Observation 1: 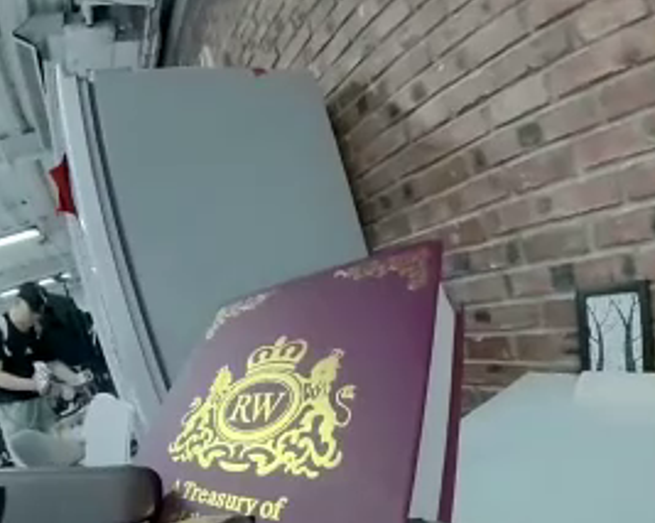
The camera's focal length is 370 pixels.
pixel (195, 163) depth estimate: 68.4 cm
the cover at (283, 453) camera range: 11.5 cm
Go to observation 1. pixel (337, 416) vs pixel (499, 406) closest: pixel (337, 416)
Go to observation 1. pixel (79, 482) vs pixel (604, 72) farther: pixel (604, 72)
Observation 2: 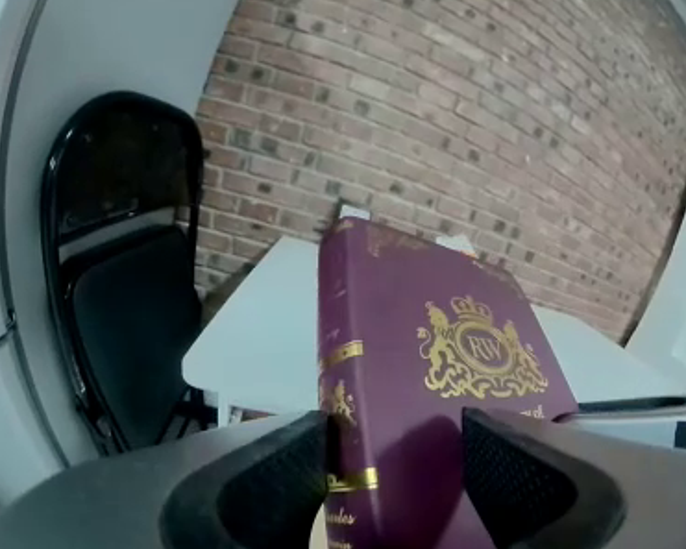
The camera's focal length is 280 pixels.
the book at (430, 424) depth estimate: 9.5 cm
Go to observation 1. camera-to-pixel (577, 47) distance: 46.6 cm
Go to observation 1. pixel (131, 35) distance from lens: 182.9 cm
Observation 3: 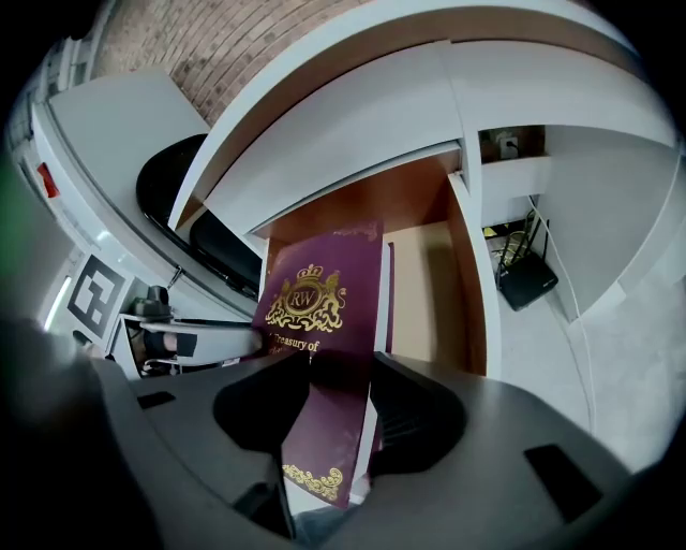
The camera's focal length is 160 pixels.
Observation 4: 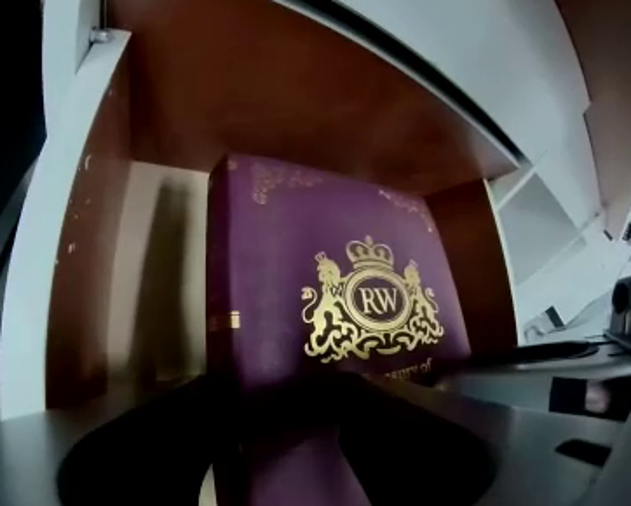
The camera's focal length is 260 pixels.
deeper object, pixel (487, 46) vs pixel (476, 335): pixel (476, 335)
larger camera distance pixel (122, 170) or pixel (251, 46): pixel (122, 170)
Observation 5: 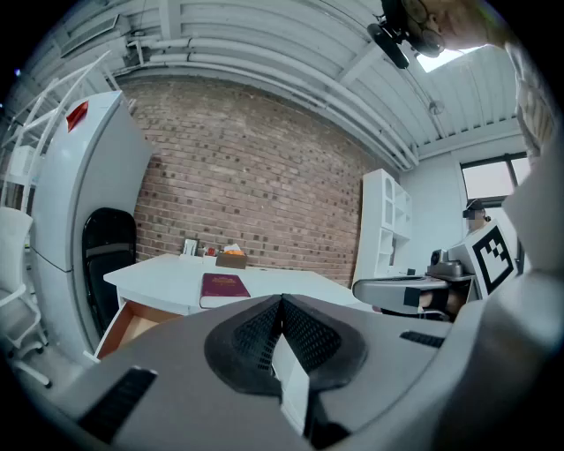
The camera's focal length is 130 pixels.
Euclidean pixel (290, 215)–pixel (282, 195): 19.1 cm
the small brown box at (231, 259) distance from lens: 84.5 cm
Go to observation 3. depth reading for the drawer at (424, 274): 20.6 cm
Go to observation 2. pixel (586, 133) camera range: 71.0 cm
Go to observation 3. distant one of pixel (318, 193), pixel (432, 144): pixel (318, 193)
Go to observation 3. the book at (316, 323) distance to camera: 11.7 cm
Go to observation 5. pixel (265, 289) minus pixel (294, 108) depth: -59.9 cm
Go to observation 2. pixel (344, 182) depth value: 76.3 cm
